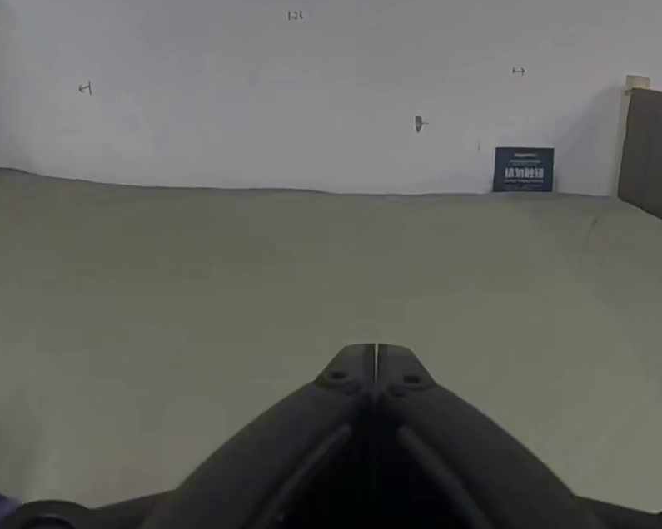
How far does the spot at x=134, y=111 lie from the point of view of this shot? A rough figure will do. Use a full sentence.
In camera coordinates, the spot at x=134, y=111 has a depth of 1.24 m.

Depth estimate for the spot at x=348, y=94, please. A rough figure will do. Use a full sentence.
The spot at x=348, y=94 appears at a camera distance of 1.18 m.

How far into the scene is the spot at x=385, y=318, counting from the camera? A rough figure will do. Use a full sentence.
Measured from the camera, the spot at x=385, y=318 is 0.70 m away.

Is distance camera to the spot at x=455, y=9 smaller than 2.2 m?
yes

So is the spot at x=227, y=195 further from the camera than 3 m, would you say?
no

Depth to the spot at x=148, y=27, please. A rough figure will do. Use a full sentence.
In camera coordinates, the spot at x=148, y=27 has a depth of 1.14 m.

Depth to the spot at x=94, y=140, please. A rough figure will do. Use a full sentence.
The image puts the spot at x=94, y=140 at a depth of 1.29 m.

